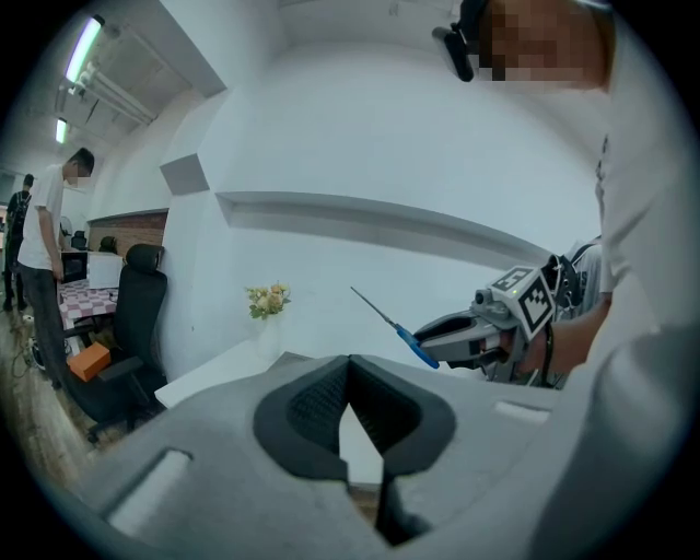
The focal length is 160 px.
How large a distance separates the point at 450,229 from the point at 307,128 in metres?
0.844

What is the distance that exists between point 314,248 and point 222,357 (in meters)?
0.627

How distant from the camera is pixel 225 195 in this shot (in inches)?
27.80

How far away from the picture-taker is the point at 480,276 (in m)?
0.697

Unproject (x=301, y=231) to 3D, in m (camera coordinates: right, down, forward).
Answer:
(-0.243, -0.236, 0.782)

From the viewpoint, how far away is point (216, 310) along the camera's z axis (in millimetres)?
811

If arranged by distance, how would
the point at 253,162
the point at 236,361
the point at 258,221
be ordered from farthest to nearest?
the point at 258,221 > the point at 253,162 > the point at 236,361

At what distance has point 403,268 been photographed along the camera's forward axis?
29.01 inches

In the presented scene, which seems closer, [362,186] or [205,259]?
[362,186]

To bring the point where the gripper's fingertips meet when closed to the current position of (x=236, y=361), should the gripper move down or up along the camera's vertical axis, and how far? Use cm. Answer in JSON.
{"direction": "down", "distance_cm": 27.4}

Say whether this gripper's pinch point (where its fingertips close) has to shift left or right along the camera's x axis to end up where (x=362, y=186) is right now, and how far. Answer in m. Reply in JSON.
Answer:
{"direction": "right", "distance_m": 0.040}

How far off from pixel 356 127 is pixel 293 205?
48.1 centimetres

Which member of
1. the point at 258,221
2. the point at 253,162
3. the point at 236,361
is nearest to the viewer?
the point at 236,361

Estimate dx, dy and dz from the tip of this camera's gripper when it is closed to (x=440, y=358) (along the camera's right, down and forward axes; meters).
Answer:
(0.103, 0.045, 0.068)

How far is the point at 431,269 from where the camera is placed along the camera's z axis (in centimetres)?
72.3

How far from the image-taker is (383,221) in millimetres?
737

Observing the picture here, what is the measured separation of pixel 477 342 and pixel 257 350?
0.780m

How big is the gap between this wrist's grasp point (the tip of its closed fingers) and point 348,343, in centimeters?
71.3

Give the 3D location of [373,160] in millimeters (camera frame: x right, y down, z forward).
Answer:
(95, -489, 590)

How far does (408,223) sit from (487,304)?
2.024 feet

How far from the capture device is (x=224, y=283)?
0.841 meters

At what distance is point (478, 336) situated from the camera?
15.9 cm

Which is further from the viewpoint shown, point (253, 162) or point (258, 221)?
point (258, 221)

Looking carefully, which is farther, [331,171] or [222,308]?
[222,308]

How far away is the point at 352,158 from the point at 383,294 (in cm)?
61.5

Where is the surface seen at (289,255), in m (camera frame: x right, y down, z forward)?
(-0.305, -0.118, 0.792)

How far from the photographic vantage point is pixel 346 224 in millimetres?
757
